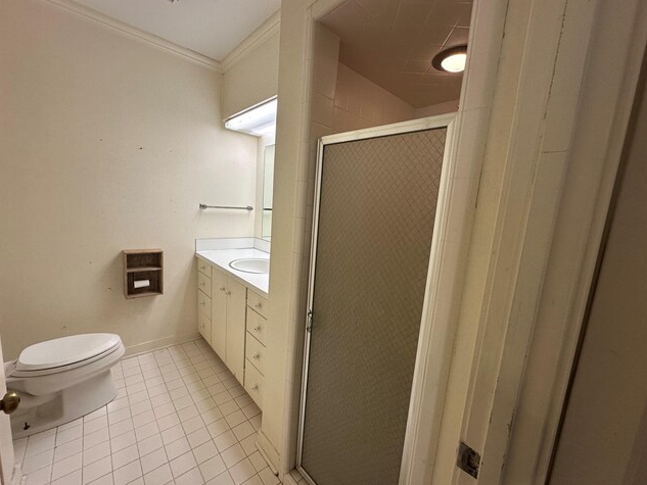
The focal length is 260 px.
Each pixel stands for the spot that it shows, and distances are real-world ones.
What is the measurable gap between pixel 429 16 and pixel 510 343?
1054mm

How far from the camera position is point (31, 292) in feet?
5.70

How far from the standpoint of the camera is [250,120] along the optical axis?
7.21 ft

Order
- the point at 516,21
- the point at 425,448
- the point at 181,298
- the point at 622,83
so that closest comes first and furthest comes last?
the point at 622,83 → the point at 516,21 → the point at 425,448 → the point at 181,298

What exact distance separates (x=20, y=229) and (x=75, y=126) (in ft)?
2.46

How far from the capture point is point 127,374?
1.99 meters

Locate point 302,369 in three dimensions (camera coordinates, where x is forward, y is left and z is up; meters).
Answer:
(1.19, 0.10, -0.58)

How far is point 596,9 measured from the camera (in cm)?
34

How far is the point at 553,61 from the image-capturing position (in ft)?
1.22

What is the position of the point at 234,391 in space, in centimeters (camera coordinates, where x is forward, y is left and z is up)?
(188, 65, -108)

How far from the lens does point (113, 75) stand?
1.82 m

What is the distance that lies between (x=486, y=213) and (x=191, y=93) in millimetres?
2413

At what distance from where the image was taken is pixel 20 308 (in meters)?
1.72

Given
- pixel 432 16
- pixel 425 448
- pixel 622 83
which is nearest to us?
pixel 622 83

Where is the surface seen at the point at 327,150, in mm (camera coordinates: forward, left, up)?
(1021, -16, 361)

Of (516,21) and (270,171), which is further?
(270,171)

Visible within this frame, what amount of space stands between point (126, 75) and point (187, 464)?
2.51 meters

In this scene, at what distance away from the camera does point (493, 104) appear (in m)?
0.53

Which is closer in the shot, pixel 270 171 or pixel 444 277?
pixel 444 277

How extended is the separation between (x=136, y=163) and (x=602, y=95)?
246cm

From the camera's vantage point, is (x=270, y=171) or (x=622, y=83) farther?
(x=270, y=171)

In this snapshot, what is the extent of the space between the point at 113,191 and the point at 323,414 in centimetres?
208

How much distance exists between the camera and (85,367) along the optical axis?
1516mm
